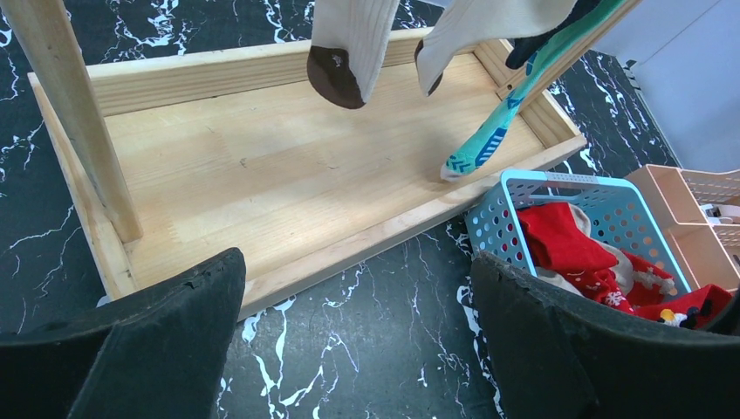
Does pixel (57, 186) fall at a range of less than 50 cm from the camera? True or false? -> True
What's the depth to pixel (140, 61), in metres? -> ~0.324 m
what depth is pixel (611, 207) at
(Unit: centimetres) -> ~46.9 cm
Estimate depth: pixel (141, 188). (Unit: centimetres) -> ~32.4 cm
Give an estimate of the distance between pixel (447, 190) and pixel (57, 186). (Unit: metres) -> ~0.378 m
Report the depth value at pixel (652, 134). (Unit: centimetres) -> ~70.1 cm
